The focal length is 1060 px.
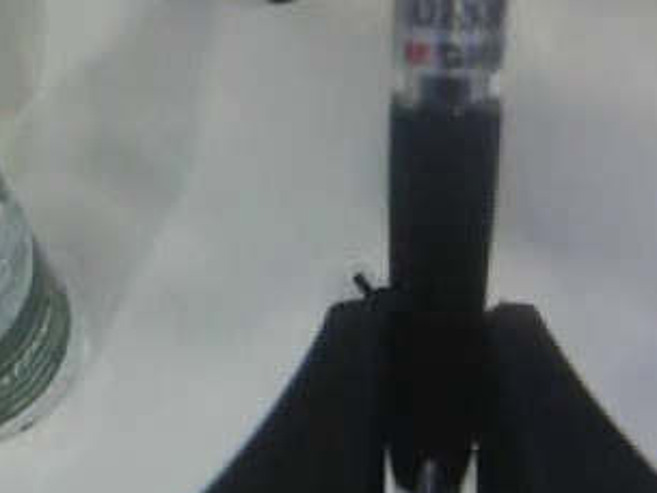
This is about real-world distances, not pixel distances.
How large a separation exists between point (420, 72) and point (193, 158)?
0.30 m

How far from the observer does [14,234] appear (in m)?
0.27

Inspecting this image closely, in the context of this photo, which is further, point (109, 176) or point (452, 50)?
point (109, 176)

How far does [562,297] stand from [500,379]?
280 mm

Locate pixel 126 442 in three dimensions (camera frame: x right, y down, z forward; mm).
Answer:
(-63, 60, 355)

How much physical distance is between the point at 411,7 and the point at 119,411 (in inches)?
11.06

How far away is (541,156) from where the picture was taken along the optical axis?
394 mm

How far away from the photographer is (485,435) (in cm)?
10.9

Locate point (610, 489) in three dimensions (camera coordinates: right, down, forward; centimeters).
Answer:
(2.1, 1.8, 8.2)

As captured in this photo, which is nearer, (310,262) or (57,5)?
(310,262)

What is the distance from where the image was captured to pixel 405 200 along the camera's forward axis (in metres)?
0.11

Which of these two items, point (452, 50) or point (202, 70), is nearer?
point (452, 50)

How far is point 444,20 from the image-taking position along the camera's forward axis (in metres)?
0.10

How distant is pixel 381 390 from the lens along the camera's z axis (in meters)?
0.11

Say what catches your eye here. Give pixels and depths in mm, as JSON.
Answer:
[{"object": "black pen", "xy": [446, 52], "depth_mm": 97}]

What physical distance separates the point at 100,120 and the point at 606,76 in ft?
0.64

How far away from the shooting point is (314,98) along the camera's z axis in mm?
402

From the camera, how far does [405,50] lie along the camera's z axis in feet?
0.33
